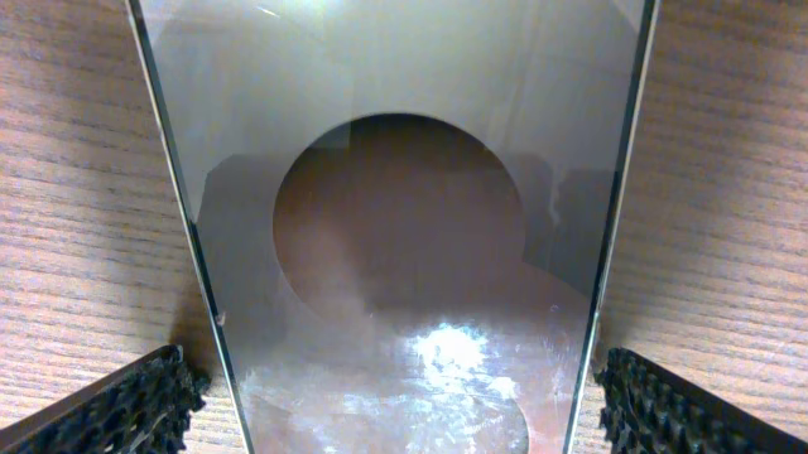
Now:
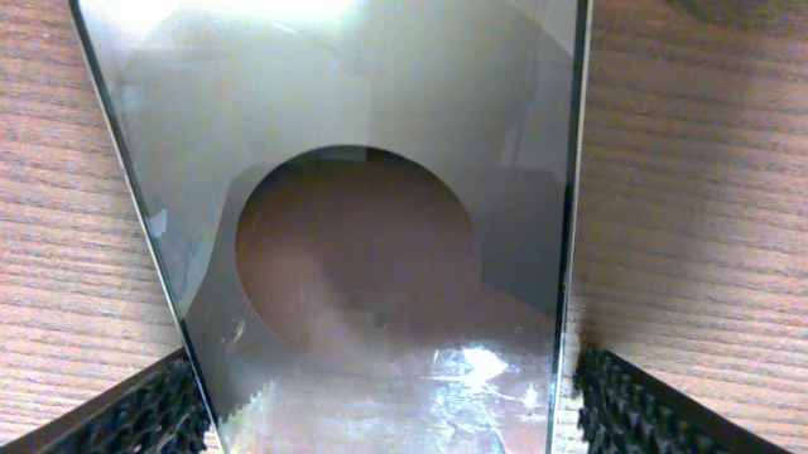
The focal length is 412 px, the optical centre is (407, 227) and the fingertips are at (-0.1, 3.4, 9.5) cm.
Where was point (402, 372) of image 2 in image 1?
[431, 347]
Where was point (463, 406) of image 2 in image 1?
[491, 384]
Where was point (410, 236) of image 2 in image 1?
[459, 212]
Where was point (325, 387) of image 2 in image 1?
[352, 363]
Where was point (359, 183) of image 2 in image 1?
[407, 153]
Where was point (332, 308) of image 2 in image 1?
[361, 281]
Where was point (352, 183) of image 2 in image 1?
[400, 153]
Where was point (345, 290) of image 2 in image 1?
[377, 264]
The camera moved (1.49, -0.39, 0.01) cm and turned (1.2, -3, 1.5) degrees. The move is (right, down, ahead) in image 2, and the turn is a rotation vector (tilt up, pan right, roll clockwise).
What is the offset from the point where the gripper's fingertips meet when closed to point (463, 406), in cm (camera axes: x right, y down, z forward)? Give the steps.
Match in image 1: (491, 384)
Lens distortion: small
Corrected for the turn = (491, 384) rotated by (-1.2, 3, -1.5) degrees = (519, 393)
Shift in x = 519 - 463 = 56 px
Pixels from centre = 519 - 407 = 112 px
Depth = (focal length * move right - pixels from centre * move ahead) / shift = (412 * 1.49 - 112 * 0.01) / 56 = (613.88 - 1.12) / 56 = 612.76 / 56 = 10.9 cm
Right of the camera = (x - centre x) * depth / focal length = (463 - 407) * 10.9 / 412 = 1.5 cm
Down from the camera = (y - centre y) * depth / focal length = (406 - 227) * 10.9 / 412 = 4.7 cm
Offset = (right, down, depth) - fingertips = (1.5, 4.7, 10.9) - (-0.1, 3.4, 9.5) = (1.6, 1.3, 1.4) cm
Would closing now pinch that exact spot? no
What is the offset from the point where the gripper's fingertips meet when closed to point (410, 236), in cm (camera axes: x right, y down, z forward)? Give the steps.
Match in image 1: (459, 212)
Lens distortion: small
Corrected for the turn = (459, 212) rotated by (-1.2, 3, -1.5) degrees = (481, 219)
Shift in x = 481 - 410 = 71 px
Pixels from centre = 481 - 407 = 74 px
Depth = (focal length * move right - pixels from centre * move ahead) / shift = (412 * 1.49 - 74 * 0.01) / 71 = (613.88 - 0.74) / 71 = 613.14 / 71 = 8.6 cm
Right of the camera = (x - centre x) * depth / focal length = (410 - 407) * 8.6 / 412 = 0.1 cm
Down from the camera = (y - centre y) * depth / focal length = (236 - 227) * 8.6 / 412 = 0.2 cm
Offset = (right, down, depth) - fingertips = (0.1, 0.2, 8.6) - (-0.1, 3.4, 9.5) = (0.2, -3.2, -0.9) cm
Would closing now pinch that exact spot? no
